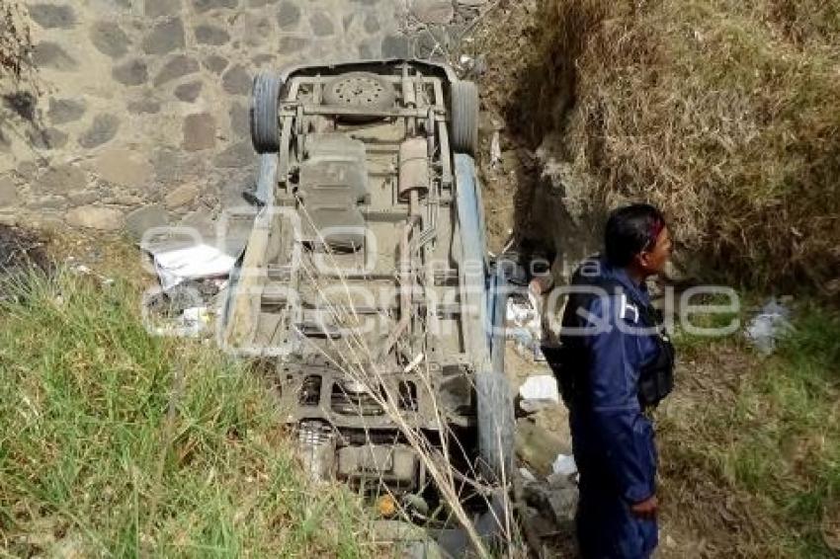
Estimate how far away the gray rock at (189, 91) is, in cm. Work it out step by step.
Edges: (174, 91), (200, 91)
Physical span ≈ 21.2 cm
Span in the image = 200 - 174 = 26 px
Focal length ≈ 860 px
Depth = focal length * physical span / span in the image = 860 * 21.2 / 26 = 701.2 cm
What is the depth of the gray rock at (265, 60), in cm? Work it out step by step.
Edges: (252, 59), (274, 58)
Physical span ≈ 18.9 cm
Span in the image = sqrt((274 - 252)^2 + (59 - 58)^2) = 22 px
Depth = focal length * physical span / span in the image = 860 * 18.9 / 22 = 738.8 cm
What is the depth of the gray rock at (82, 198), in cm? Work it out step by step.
Edges: (68, 200), (98, 194)
Physical span ≈ 23.8 cm
Span in the image = sqrt((98 - 68)^2 + (200 - 194)^2) = 31 px
Depth = focal length * physical span / span in the image = 860 * 23.8 / 31 = 660.3 cm
